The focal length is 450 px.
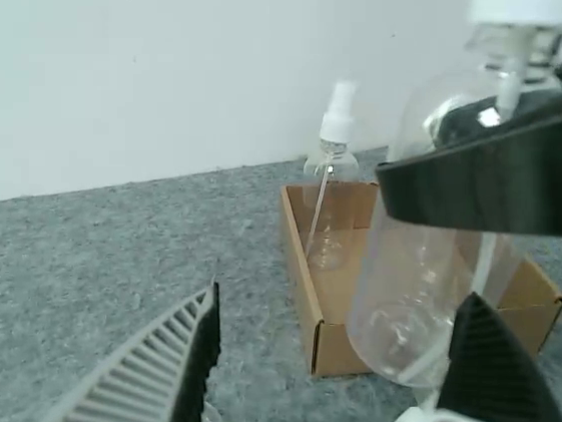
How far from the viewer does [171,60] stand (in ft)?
1.78

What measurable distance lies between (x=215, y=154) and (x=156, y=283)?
248 mm

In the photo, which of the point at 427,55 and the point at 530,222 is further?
the point at 427,55

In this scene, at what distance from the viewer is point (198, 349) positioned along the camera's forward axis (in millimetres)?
100

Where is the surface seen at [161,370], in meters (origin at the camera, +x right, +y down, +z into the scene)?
(-0.024, 0.032, 0.090)

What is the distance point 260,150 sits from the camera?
0.64 meters

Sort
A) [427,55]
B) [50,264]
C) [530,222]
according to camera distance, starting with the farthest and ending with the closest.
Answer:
[427,55], [50,264], [530,222]

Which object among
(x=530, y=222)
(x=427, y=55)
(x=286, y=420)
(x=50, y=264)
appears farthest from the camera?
(x=427, y=55)

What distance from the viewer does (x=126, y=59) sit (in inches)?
20.80

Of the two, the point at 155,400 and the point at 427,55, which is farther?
the point at 427,55

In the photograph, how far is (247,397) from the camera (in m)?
0.34

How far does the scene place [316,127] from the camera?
64.4cm

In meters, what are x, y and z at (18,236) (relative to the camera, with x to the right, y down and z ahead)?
(-0.286, 0.027, 0.487)

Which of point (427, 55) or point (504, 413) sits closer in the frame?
point (504, 413)

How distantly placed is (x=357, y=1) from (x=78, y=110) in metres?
0.36

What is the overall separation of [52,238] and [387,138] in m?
0.47

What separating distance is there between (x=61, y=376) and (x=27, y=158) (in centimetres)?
31.2

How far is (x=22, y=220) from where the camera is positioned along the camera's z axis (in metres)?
0.51

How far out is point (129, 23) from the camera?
0.51m

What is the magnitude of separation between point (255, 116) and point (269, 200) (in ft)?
0.44

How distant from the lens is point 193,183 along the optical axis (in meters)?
0.57

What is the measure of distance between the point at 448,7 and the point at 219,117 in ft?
1.08

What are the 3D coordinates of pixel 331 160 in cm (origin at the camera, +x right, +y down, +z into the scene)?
(4.5, -4.5, 40.9)
